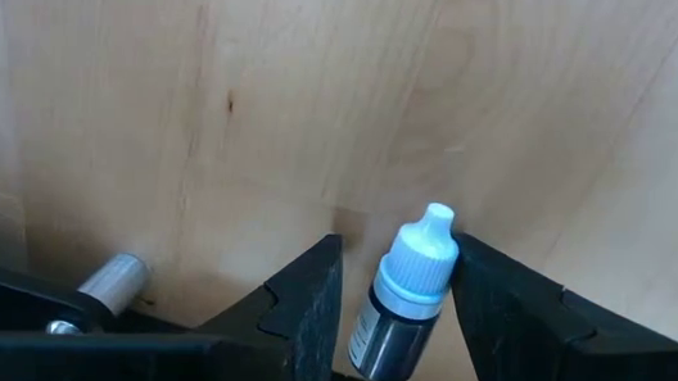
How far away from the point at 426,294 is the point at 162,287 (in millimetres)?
77

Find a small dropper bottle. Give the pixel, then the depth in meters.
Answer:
(406, 296), 0.096 meters

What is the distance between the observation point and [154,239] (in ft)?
0.378

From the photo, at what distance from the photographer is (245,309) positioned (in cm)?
6.5

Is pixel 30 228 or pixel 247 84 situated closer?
pixel 247 84

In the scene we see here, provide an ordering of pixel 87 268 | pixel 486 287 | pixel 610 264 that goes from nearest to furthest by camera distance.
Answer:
pixel 486 287 → pixel 610 264 → pixel 87 268

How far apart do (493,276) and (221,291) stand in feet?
0.254

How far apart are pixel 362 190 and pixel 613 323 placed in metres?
0.057

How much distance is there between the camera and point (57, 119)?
10.3 centimetres

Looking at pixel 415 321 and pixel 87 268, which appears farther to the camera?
pixel 87 268

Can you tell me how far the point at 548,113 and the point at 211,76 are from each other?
0.075 m

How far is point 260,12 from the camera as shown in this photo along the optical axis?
0.086 m

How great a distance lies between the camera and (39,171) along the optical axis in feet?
0.363

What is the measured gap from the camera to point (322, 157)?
99mm

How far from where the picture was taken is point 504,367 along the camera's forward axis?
73 millimetres

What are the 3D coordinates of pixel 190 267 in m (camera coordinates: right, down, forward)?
(-0.042, 0.022, 0.118)

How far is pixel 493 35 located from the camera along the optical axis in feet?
0.272

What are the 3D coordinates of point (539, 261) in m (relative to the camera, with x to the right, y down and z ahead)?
(0.051, 0.018, 0.104)
